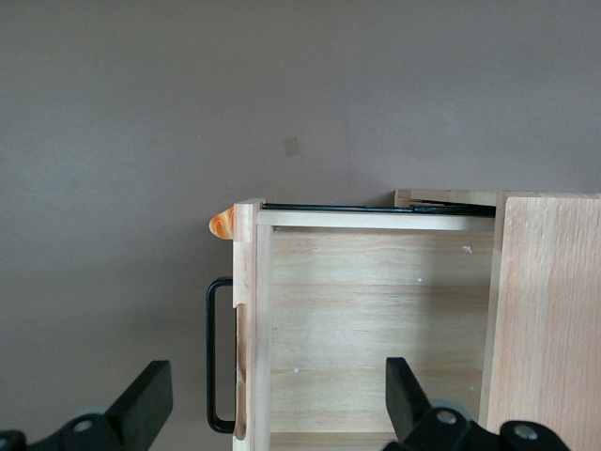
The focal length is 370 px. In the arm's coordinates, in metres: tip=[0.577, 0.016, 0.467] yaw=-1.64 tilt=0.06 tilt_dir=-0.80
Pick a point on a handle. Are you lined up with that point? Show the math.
Handle: pixel (222, 427)
Spot straight below the gripper: (283, 249)
Error right in the picture: about -0.069 m
Error up in the picture: about -0.188 m
Picture right, in the arm's axes = (cos(yaw), sin(yaw)) = (cos(-1.64), sin(-1.64)) = (-0.069, -0.998)
Picture up, in the arm's axes = (-sin(yaw), cos(yaw)) = (0.998, -0.069)
Move = error right * picture right + error up * picture up = -0.069 * (-0.069, -0.998) + (-0.188) * (0.998, -0.069) = (-0.183, 0.082) m
Goal = tip + move = (0.577, 0.016) + (-0.183, 0.082) = (0.394, 0.098) m
Length of the move = sqrt((-0.183)^2 + 0.082^2) = 0.201 m
Lined up (within 0.02 m)? 0.201 >= 0.02, so no
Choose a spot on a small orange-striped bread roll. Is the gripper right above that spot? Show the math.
Small orange-striped bread roll: pixel (222, 223)
Spot straight below the gripper: (283, 249)
Error right in the picture: about -0.100 m
Error up in the picture: about 0.013 m
Picture right, in the arm's axes = (cos(yaw), sin(yaw)) = (cos(-1.64), sin(-1.64)) = (-0.069, -0.998)
Picture up, in the arm's axes = (-sin(yaw), cos(yaw)) = (0.998, -0.069)
Move = error right * picture right + error up * picture up = -0.100 * (-0.069, -0.998) + 0.013 * (0.998, -0.069) = (0.020, 0.099) m
Goal = tip + move = (0.577, 0.016) + (0.020, 0.099) = (0.597, 0.115) m
Length of the move = sqrt(0.020^2 + 0.099^2) = 0.101 m
Lined up (within 0.02 m)? 0.101 >= 0.02, so no
